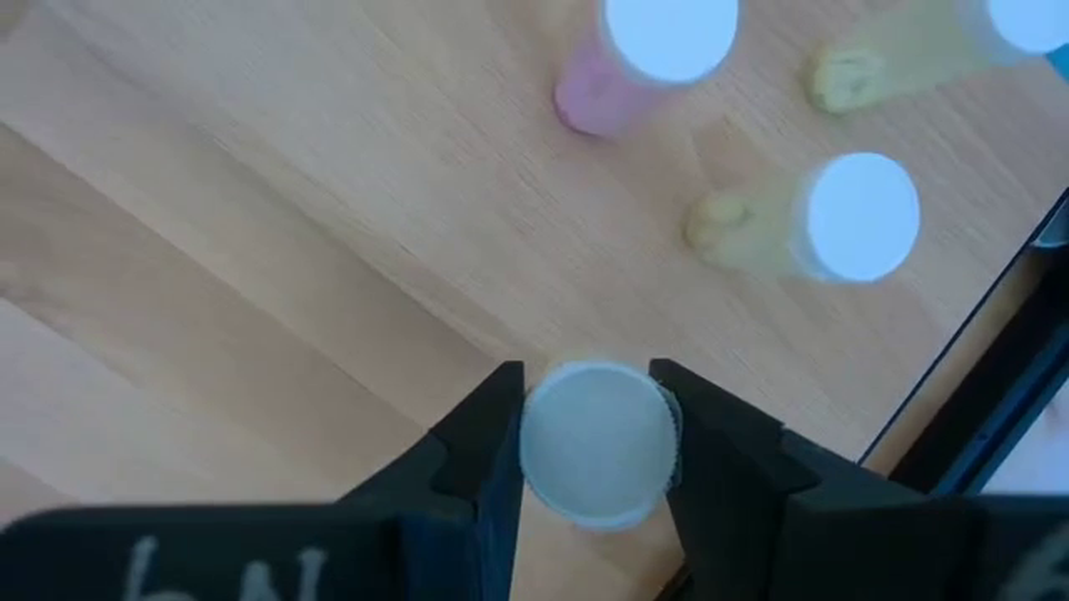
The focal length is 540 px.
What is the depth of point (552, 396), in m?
0.089
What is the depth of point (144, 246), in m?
0.187
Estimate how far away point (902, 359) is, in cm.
18.6
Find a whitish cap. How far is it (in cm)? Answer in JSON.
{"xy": [597, 443], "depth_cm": 8.9}
